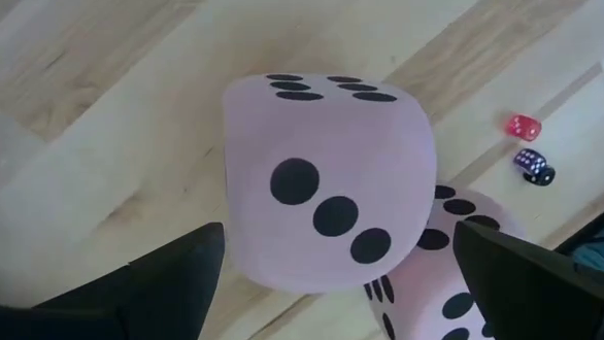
Estimate the camera's range to pixel <134, 82>. (in cm)
Answer: 16.0 cm
what's the real distance pixel <134, 82> to pixel <437, 86>
(in cm)
Answer: 16.4 cm
Figure out the depth difference between pixel <85, 145> and the closer pixel <249, 180>
(in cm)
Answer: 5.8 cm
Find the distance between pixel <118, 49> and the camera. (in cm)
Answer: 15.3 cm
Quick one: depth of pixel <165, 257> in cm?
Answer: 7.8 cm
